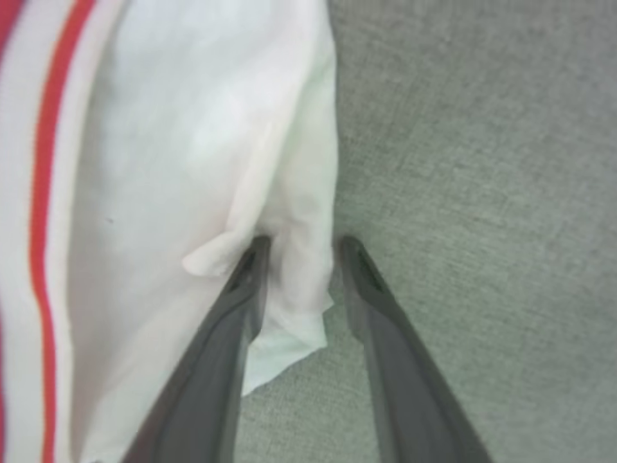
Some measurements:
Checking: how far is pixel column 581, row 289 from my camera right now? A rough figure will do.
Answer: 9 centimeters
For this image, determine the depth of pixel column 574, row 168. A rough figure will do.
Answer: 8 centimeters
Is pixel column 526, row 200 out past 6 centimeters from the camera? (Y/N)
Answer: Y
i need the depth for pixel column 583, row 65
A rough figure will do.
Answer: 7 centimeters
